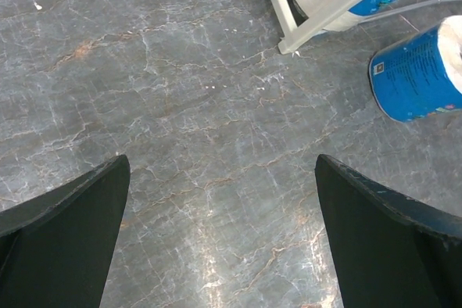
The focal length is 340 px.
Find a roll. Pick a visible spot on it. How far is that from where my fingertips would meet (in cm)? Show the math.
Where the fingertips would meet: pixel (222, 163), depth ≈ 14.9 cm
Roll: pixel (436, 73), depth ≈ 37.0 cm
Forward = object depth − fingertip depth = 37.0 − 14.9 = 22.1 cm
Right of the fingertips ≈ 23.3 cm
Down from the fingertips ≈ -7.1 cm
Straight-line distance = √(forward² + right² + down²) = √(22.1² + 23.3² + (-7.1)²) = 32.9 cm
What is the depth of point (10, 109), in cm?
28.9
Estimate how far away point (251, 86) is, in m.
0.385
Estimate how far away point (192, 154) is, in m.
0.341
